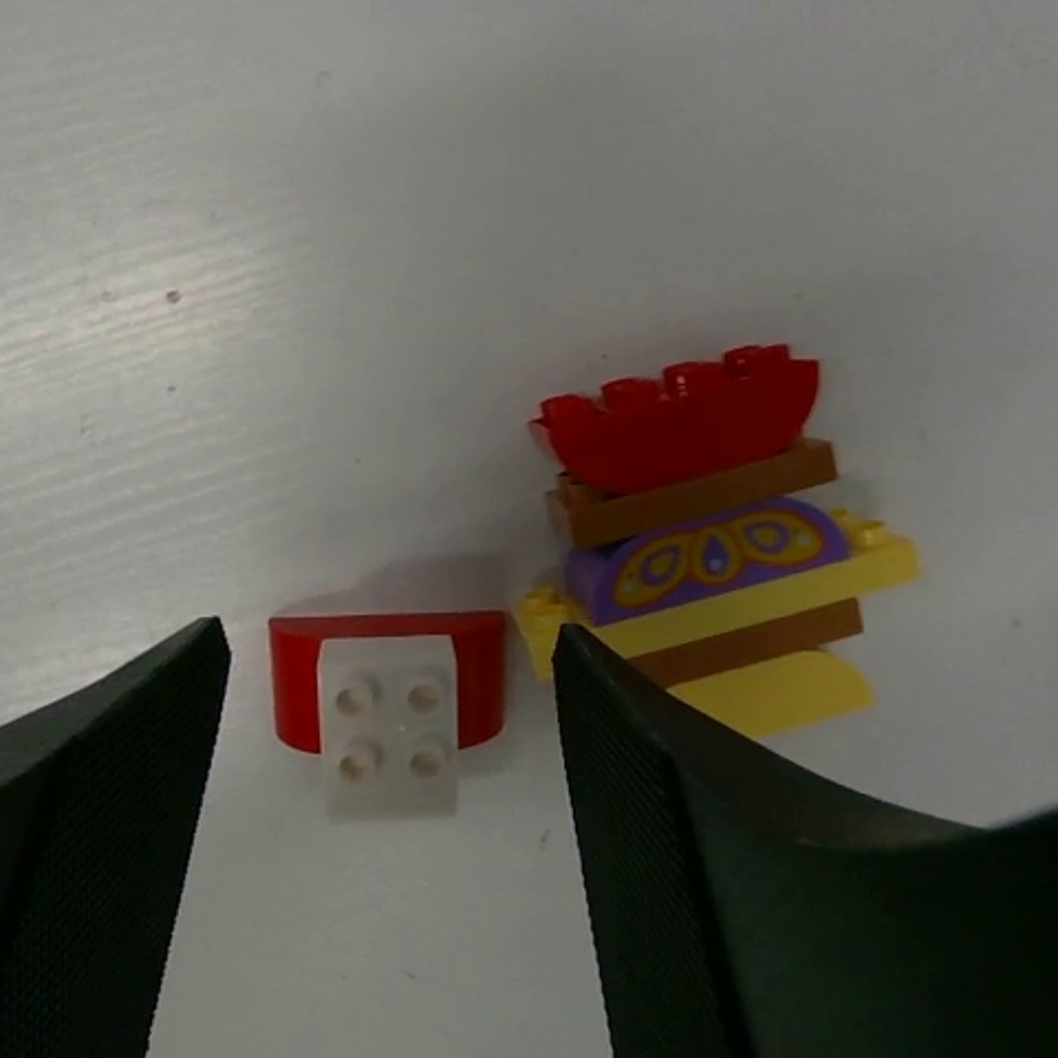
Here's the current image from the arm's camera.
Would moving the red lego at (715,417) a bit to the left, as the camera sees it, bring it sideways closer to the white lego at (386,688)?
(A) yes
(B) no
A
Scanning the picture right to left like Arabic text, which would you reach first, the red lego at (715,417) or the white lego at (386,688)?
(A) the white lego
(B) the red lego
B
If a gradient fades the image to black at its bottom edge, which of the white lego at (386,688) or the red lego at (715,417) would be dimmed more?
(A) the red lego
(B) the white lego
B
